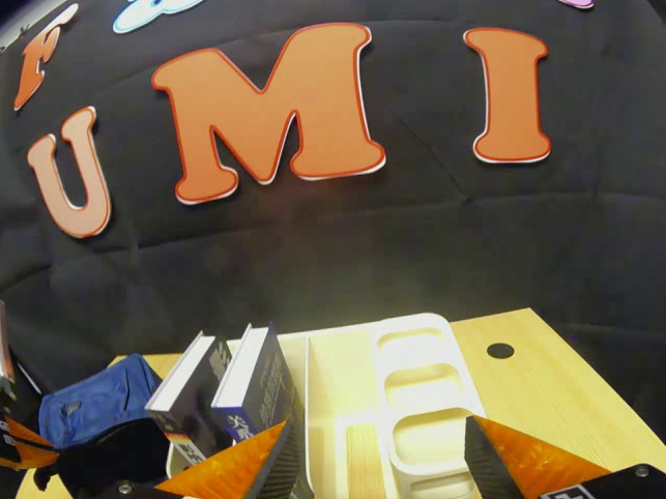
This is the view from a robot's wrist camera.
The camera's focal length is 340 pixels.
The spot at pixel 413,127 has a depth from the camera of 22 inches.
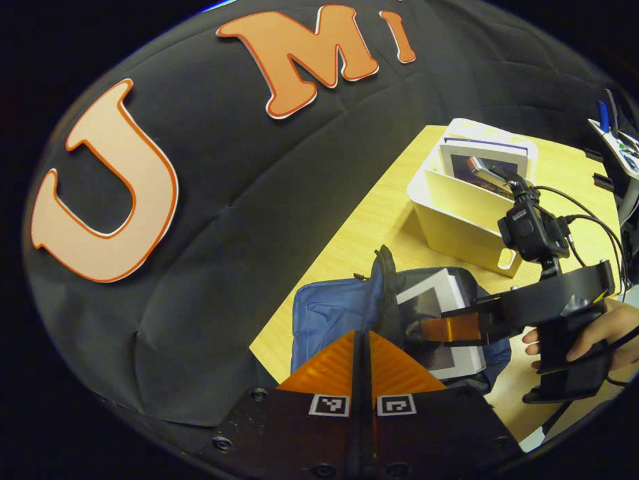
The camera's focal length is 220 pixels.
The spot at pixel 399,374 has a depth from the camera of 3 inches.
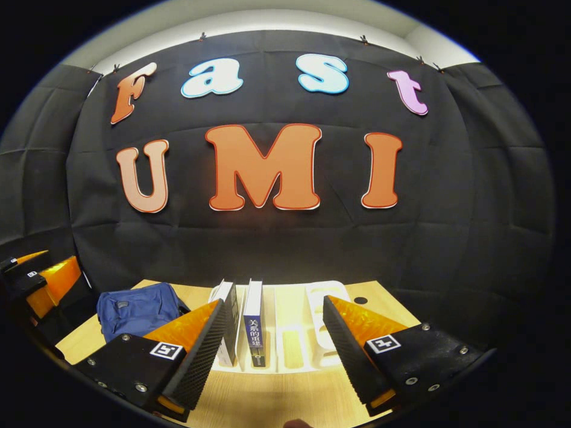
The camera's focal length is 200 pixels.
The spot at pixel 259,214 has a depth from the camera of 26 inches.
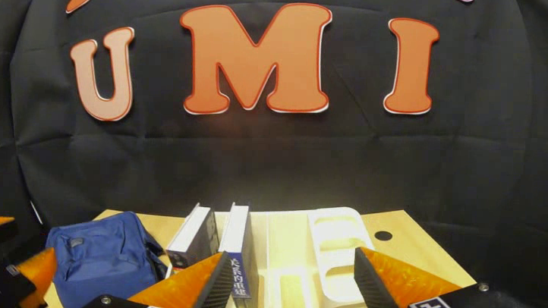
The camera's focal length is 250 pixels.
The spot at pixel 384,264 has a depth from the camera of 4 inches.
